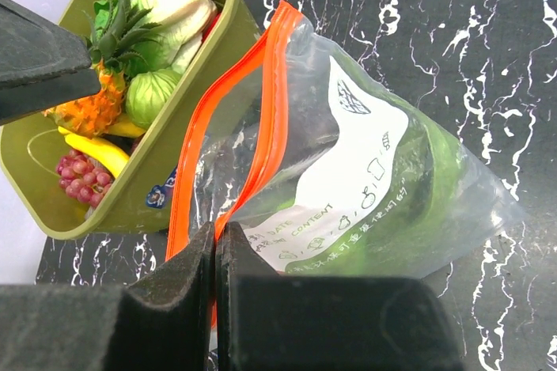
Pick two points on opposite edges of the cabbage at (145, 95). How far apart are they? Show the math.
Real span: about 8.0 cm
Edge pixels: (130, 118), (163, 69)
Apparent span = sqrt((163 - 130)^2 + (118 - 69)^2) = 59 px
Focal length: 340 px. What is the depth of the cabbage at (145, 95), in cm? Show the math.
Depth = focal length * real span / apparent span = 340 * 8.0 / 59 = 46.1 cm
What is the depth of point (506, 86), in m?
0.36
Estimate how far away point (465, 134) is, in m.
0.37
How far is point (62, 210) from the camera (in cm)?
45.4
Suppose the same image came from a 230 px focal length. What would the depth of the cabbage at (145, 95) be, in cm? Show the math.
Depth = focal length * real span / apparent span = 230 * 8.0 / 59 = 31.2 cm
